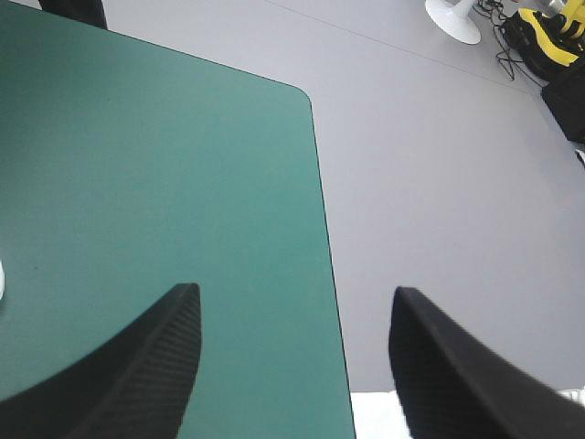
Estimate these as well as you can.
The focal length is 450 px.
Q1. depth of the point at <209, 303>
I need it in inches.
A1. Around 19.6 inches.

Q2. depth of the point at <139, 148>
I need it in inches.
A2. Around 22.6 inches.

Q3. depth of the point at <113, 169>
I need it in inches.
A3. Around 21.3 inches.

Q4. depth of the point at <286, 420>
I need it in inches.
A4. Around 18.2 inches.

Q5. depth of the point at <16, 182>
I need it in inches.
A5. Around 19.0 inches.

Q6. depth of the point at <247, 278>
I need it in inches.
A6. Around 21.0 inches.

